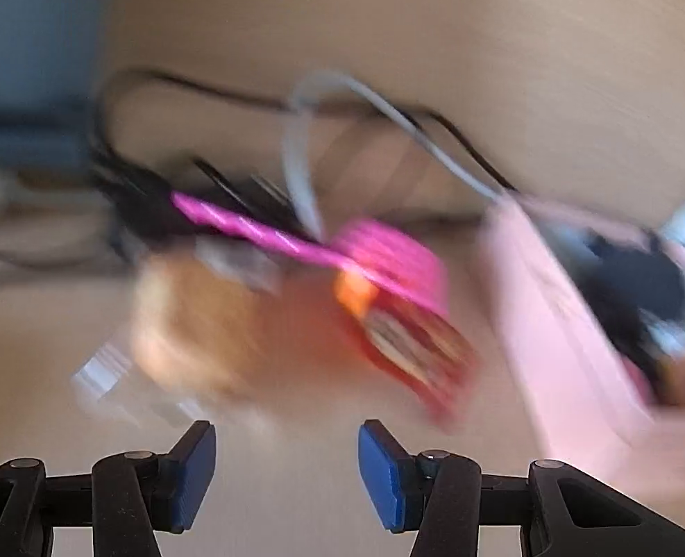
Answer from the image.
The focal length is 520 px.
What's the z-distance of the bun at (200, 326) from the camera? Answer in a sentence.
It's about 219 millimetres away.
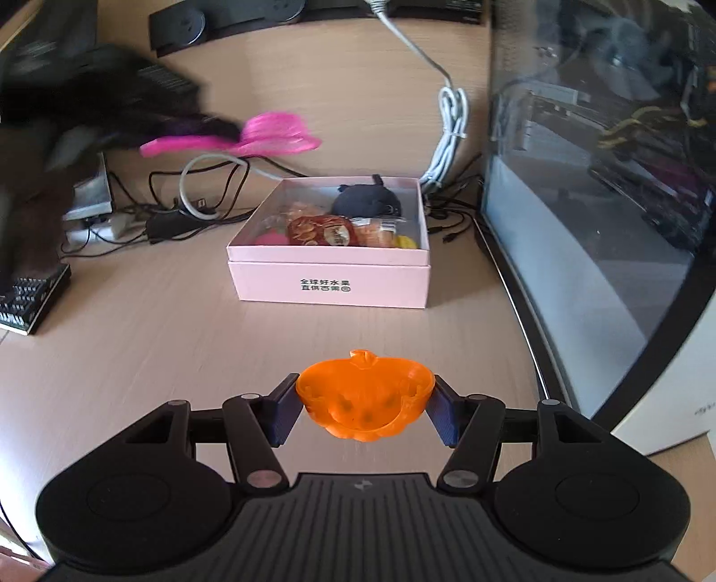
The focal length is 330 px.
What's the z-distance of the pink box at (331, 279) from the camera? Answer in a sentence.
It's about 318 millimetres away.
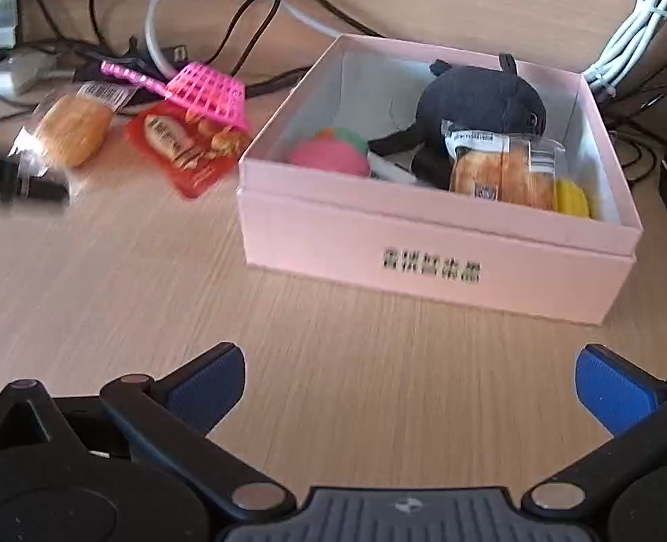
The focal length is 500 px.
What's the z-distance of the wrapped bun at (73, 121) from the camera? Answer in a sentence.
It's about 335 millimetres away.
